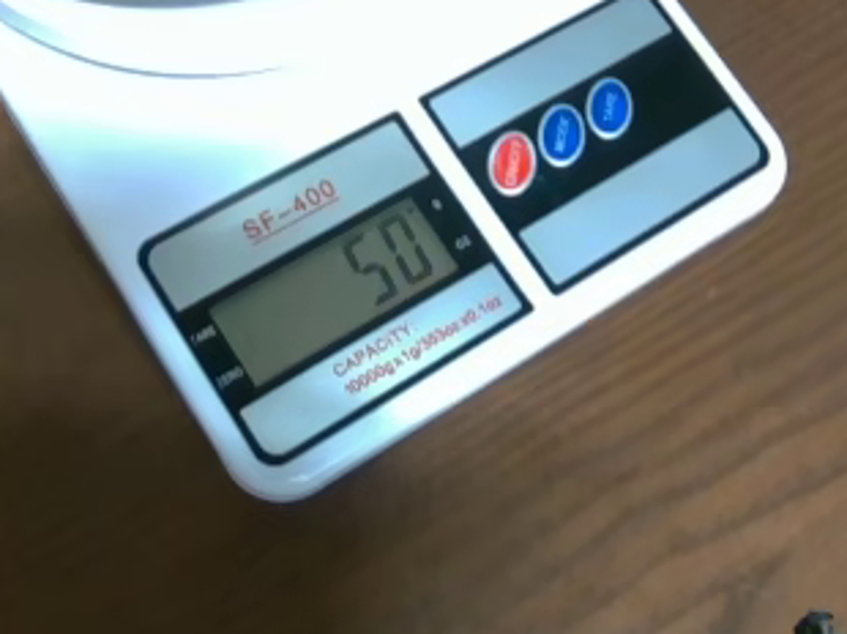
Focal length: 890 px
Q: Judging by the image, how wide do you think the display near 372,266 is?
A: ~0.8 inches
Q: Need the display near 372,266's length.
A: ~2.0 inches
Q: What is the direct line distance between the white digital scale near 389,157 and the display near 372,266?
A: ~1.0 inches
